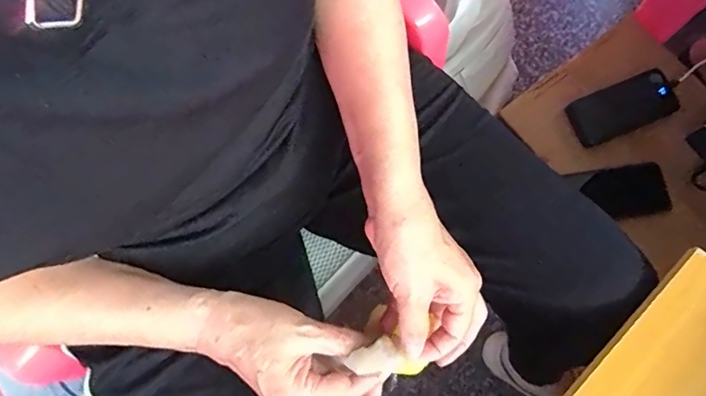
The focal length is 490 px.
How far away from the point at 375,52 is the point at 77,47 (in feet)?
0.617

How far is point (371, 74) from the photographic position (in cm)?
33.4

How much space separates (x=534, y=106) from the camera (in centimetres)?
75.7

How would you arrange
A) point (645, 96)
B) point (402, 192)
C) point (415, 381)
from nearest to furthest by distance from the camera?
1. point (402, 192)
2. point (645, 96)
3. point (415, 381)

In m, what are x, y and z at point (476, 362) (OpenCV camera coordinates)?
(0.211, 0.280, 0.838)

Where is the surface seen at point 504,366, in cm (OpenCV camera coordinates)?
(23.4, 25.8, 75.2)

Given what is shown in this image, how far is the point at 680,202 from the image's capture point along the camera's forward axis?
0.688 metres

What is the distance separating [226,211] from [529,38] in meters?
0.799

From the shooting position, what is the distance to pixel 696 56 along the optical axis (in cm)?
92.3

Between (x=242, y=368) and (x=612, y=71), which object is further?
(x=612, y=71)

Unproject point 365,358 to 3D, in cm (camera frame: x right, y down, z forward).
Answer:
(1.0, 11.3, 35.4)

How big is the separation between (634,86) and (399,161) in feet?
1.861

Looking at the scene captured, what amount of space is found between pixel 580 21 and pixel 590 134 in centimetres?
36.2

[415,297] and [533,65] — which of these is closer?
[415,297]

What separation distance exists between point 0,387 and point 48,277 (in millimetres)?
464

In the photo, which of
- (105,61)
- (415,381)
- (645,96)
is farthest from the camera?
(415,381)

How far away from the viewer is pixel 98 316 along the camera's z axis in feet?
1.131

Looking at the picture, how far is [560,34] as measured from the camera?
94.9cm

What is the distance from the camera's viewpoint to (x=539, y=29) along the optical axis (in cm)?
95.4

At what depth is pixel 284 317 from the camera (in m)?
0.352

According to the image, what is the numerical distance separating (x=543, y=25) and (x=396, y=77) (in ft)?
2.493

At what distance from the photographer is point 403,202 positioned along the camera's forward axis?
32.6 centimetres
